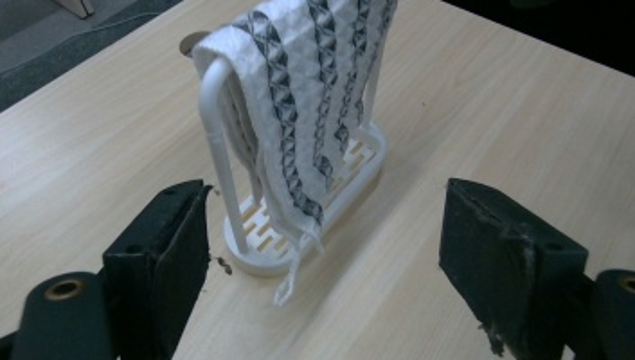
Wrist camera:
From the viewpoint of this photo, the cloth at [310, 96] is 188 millimeters away.
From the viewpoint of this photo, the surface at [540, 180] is 357 millimeters away.
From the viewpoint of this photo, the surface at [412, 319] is 287 millimeters away.
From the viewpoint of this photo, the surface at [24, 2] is 1541 millimeters away.
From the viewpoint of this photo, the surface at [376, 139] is 345 millimeters away.
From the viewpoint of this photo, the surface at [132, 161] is 353 millimeters away.
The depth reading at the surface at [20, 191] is 330 millimeters.
